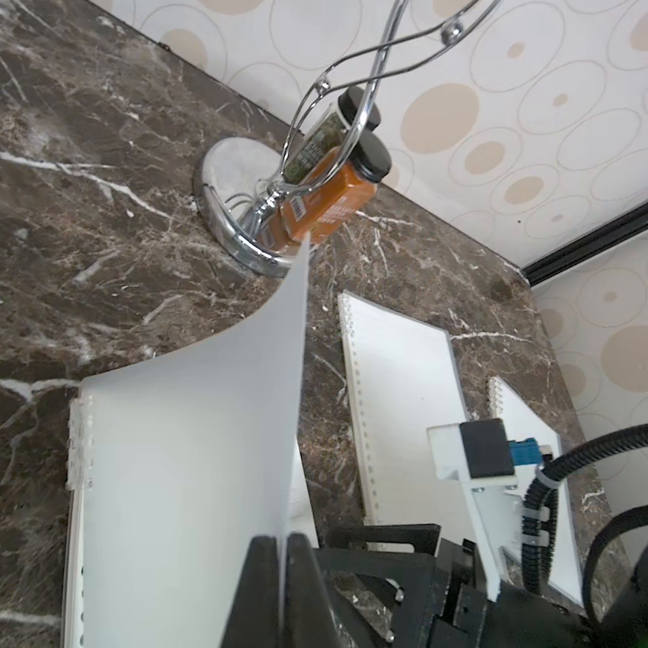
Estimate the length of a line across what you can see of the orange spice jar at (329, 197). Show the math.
Physical span: about 12.9 cm
Edges: (272, 249), (386, 148)
Span in pixels = sqrt((386 - 272)^2 + (249 - 148)^2) = 152 px
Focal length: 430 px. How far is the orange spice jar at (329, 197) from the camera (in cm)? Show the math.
Depth = focal length * physical span / span in pixels = 430 * 12.9 / 152 = 36.5 cm
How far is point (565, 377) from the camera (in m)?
0.80
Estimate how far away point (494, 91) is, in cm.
57.0
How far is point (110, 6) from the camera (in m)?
0.46
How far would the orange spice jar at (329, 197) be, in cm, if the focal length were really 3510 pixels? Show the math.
Depth = focal length * physical span / span in pixels = 3510 * 12.9 / 152 = 297.9 cm
